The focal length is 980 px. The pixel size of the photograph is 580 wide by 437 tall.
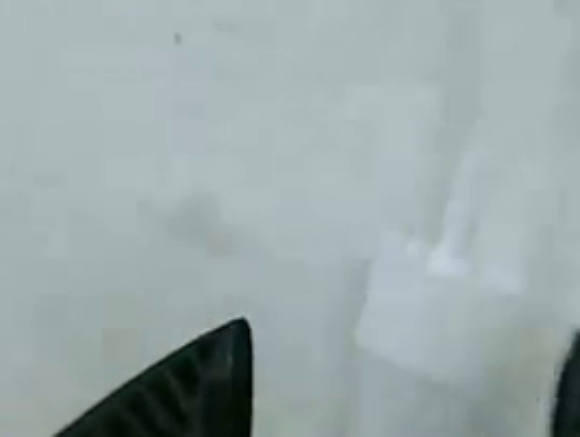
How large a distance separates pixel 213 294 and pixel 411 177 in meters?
0.05

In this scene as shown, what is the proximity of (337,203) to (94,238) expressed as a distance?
2.25 inches

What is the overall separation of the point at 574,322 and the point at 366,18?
70mm

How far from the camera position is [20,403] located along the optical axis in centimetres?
22.4

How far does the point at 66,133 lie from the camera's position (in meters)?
0.22

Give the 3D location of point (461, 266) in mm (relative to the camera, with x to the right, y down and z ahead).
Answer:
(32, 9, 183)

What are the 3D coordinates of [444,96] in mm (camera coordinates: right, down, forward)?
(29, -23, 184)

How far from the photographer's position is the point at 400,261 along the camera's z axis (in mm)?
188

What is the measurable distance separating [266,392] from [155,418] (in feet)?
0.28

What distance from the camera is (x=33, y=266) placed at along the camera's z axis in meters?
0.22

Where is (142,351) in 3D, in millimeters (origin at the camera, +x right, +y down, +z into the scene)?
(-32, 29, 212)

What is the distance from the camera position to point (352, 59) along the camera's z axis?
19.1cm

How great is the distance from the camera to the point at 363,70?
190mm

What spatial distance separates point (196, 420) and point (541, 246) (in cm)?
8.5

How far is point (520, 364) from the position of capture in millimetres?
179

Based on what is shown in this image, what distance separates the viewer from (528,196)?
17.8 centimetres

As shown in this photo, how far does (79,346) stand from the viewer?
21.8 centimetres
